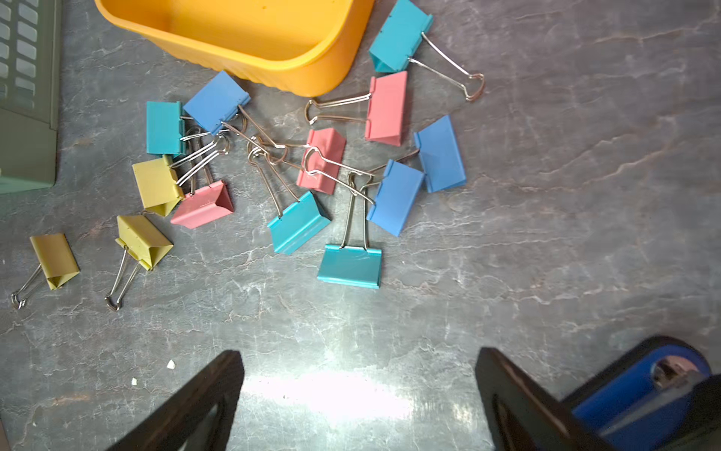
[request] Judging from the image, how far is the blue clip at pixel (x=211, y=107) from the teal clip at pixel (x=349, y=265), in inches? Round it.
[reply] 8 inches
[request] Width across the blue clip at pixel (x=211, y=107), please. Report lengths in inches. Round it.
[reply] 2 inches
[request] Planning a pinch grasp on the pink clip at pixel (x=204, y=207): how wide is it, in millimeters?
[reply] 32 millimeters
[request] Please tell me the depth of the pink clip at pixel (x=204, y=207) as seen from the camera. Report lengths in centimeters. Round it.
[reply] 24 centimeters
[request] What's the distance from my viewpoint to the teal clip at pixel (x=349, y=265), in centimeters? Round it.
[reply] 22 centimeters
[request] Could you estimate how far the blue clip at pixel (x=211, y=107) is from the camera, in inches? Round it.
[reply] 10 inches
